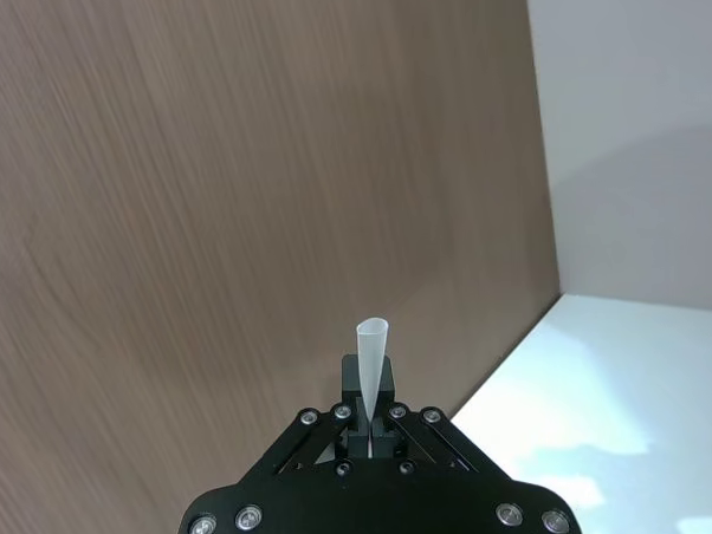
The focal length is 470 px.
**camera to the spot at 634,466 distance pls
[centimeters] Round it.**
roughly 49 cm

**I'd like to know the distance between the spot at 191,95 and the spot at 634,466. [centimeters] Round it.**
roughly 55 cm

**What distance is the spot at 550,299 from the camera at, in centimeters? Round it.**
roughly 82 cm

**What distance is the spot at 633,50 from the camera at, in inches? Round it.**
roughly 22 in

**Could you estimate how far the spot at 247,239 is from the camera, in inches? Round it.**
roughly 15 in

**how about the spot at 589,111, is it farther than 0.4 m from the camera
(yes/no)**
yes

